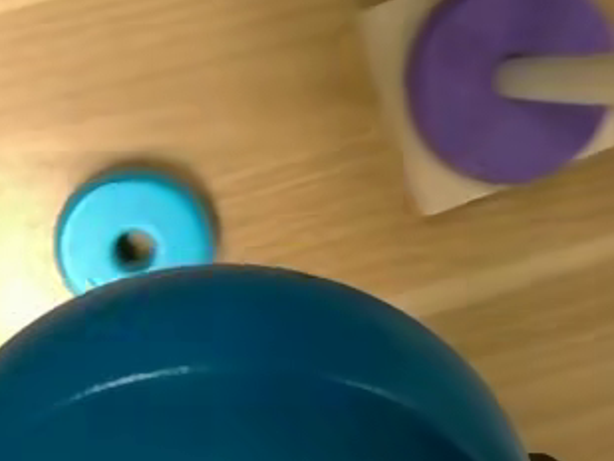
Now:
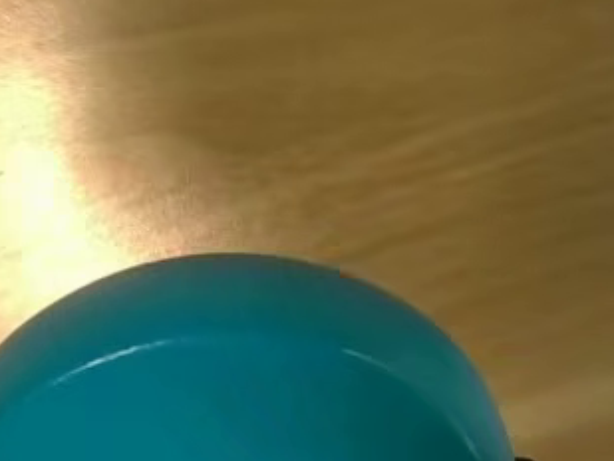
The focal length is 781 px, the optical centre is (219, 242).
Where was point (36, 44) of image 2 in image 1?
[54, 120]
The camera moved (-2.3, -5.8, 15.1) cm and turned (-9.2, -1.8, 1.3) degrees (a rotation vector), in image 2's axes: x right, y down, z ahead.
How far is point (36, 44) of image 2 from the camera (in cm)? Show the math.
Same point in image 1: (54, 120)
Lens distortion: small
With the camera's turn undone = (54, 120) rotated by (9.2, 1.8, -1.3) degrees = (69, -8)
Shift in y = -8 - 44 = -52 px
Pixels from centre = -8 - 242 = -250 px
Depth = (focal length × move down - pixels from centre × move ahead) / shift = (781 × (-5.8) - (-250) × 15.1) / (-52) = (-4529.8 - (-3775)) / (-52) = -754.8 / (-52) = 14.5 cm
